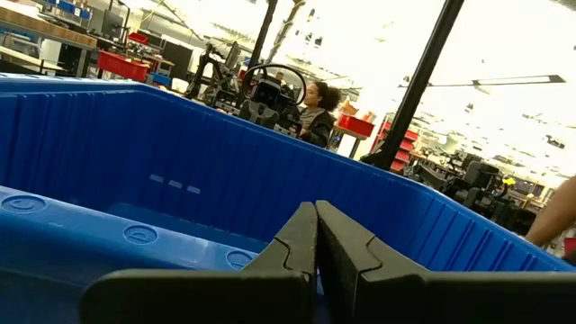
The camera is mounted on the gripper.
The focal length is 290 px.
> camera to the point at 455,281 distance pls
Roughly 1.4 inches from the viewpoint.
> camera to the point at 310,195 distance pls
Roughly 17.8 inches from the viewpoint.
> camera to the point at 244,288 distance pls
Roughly 1.4 inches from the viewpoint.
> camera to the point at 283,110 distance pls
Roughly 23.6 inches from the viewpoint.
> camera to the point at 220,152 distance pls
Roughly 16.7 inches from the viewpoint.
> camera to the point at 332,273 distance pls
Roughly 3.1 inches from the viewpoint.
